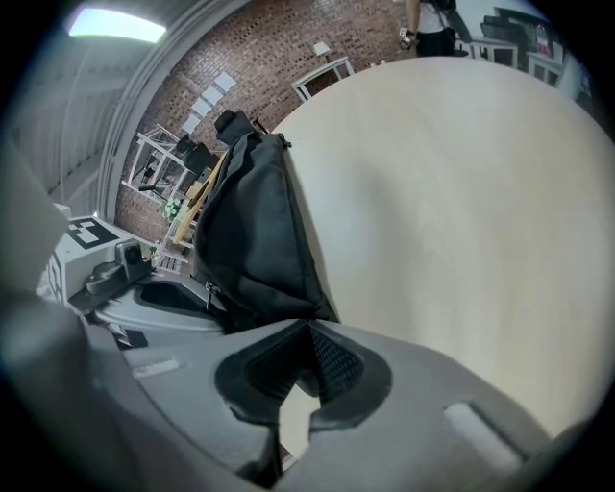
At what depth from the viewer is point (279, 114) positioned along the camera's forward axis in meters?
1.971
